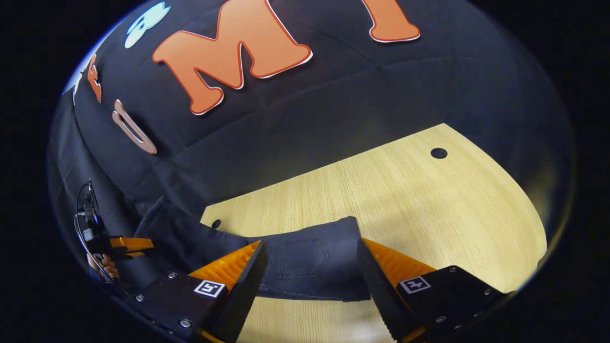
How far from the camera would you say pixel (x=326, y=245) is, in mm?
Approx. 361 mm
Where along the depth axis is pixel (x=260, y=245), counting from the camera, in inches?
Approx. 5.6 in
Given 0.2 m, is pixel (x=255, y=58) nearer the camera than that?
No
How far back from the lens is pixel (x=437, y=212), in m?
Approx. 0.311 m
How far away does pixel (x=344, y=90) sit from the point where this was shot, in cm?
Approx. 41.0 cm
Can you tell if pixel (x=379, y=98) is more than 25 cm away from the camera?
Yes
